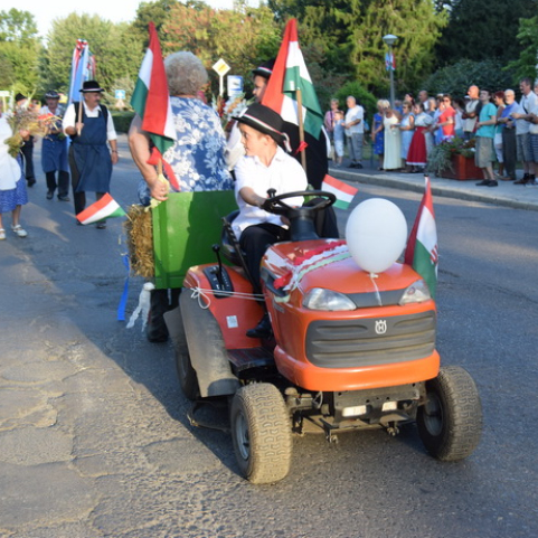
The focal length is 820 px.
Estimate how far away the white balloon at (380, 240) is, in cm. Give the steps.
Edge pixels: (374, 197), (374, 274)
Actual span ≈ 34.2 cm
Span in the image = 274 - 197 = 77 px
Depth = focal length · actual span / span in the image = 820 · 34.2 / 77 = 364.2 cm
